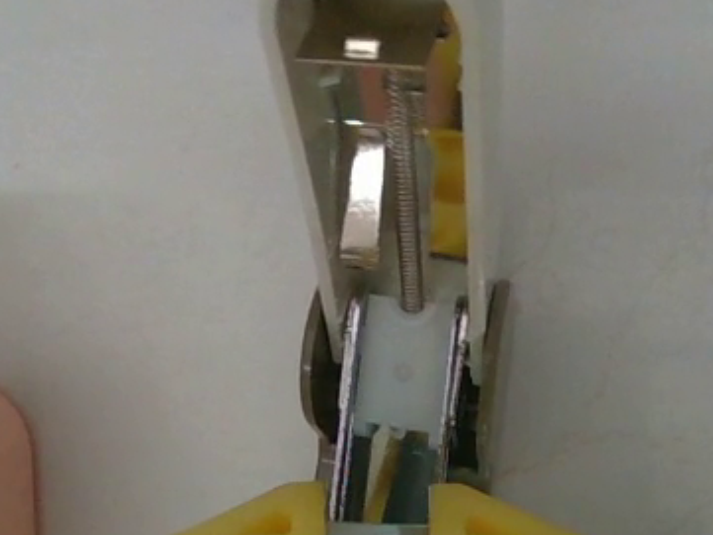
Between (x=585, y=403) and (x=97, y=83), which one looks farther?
(x=97, y=83)

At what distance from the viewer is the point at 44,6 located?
0.156m

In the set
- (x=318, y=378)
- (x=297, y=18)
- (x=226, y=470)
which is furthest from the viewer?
(x=226, y=470)

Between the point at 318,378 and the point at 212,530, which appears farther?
the point at 318,378

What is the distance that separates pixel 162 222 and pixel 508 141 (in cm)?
6.4

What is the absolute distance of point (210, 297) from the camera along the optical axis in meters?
0.139

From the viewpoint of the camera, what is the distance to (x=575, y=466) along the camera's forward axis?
4.73 inches

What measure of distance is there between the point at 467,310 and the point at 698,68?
60 mm

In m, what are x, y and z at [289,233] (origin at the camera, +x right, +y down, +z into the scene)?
(-0.012, -0.006, 0.137)

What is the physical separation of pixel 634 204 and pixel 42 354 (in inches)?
4.26

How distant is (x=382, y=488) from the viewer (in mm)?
105

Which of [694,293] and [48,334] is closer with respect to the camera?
[694,293]

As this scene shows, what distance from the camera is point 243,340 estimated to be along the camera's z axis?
0.136m

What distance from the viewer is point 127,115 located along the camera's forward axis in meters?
0.148

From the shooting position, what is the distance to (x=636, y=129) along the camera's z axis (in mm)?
125

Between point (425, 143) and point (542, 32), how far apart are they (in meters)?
0.061

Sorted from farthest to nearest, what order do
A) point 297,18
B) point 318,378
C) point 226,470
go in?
point 226,470, point 318,378, point 297,18

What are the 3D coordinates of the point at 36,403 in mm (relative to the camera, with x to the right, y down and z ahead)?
(-59, 25, 143)

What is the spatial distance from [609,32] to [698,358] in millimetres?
55

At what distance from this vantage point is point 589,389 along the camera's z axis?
0.398 ft

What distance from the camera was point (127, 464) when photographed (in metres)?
0.138

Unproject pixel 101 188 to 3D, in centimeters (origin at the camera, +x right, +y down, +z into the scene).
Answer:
(-4.8, -1.5, 14.7)

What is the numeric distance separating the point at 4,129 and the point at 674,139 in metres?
0.125
